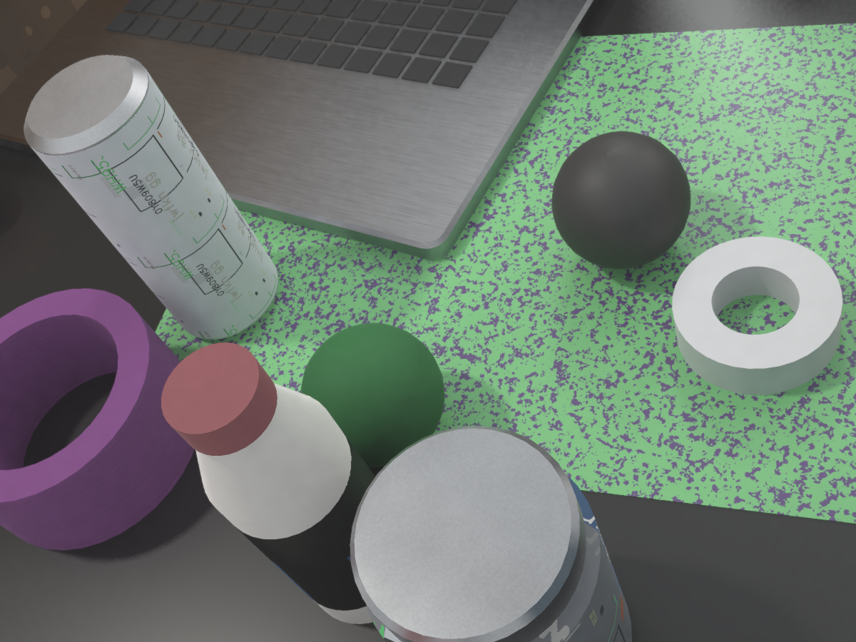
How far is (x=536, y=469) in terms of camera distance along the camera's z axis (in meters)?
0.280

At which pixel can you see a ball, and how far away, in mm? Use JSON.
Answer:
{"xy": [620, 200], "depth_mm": 390}

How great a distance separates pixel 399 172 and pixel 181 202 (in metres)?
0.120

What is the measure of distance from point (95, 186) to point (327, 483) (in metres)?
0.163

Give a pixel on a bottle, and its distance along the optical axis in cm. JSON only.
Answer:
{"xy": [274, 469], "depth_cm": 29.3}

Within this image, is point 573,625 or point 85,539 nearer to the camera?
point 573,625

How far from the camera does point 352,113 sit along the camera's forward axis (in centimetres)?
52.4

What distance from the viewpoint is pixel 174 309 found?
0.457 meters

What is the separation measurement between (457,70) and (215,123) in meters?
0.138

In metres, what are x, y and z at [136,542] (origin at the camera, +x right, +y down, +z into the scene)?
(-0.123, 0.093, 0.424)

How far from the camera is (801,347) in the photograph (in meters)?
0.367

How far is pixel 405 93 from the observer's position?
0.522 meters

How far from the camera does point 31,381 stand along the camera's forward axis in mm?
467

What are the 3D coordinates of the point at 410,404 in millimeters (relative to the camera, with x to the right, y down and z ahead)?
(-6, 31, 374)

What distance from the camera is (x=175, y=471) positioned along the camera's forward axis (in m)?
0.433

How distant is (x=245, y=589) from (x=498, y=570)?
0.164m

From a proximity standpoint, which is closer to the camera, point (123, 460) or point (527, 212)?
point (123, 460)

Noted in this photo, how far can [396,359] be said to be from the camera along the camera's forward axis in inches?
14.78

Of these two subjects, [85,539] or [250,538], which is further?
[85,539]
